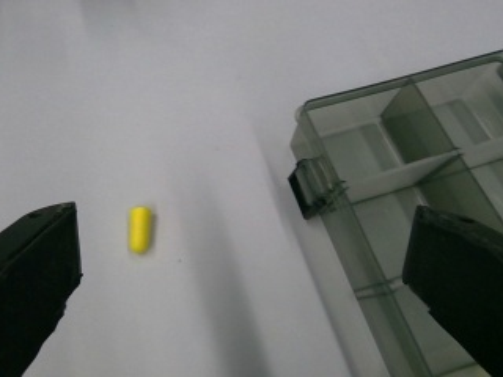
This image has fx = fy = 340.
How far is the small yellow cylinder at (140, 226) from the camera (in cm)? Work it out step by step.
Real span ≈ 2.5 cm
Edges: (140, 208), (140, 253)
Apparent span = 253 - 208 = 45 px
Depth = focal length · real span / apparent span = 340 · 2.5 / 45 = 18.9 cm
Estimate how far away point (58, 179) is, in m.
0.213
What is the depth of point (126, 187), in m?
0.210
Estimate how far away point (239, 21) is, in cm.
26.0
